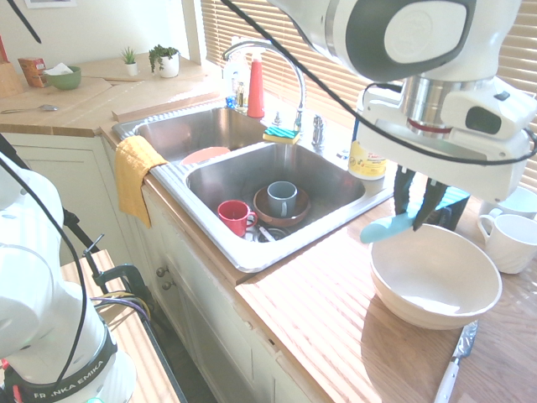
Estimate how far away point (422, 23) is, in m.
0.256
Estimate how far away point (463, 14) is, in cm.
25.9
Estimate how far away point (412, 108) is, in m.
0.355
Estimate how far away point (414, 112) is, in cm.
35.3
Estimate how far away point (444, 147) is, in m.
0.372
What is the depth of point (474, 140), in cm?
34.0
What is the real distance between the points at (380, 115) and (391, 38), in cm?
17.1
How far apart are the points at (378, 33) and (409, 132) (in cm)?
17.5
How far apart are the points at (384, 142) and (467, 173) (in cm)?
10.7
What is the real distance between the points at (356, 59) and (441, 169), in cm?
18.8
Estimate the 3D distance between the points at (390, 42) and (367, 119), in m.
0.181
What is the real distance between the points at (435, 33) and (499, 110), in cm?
10.4
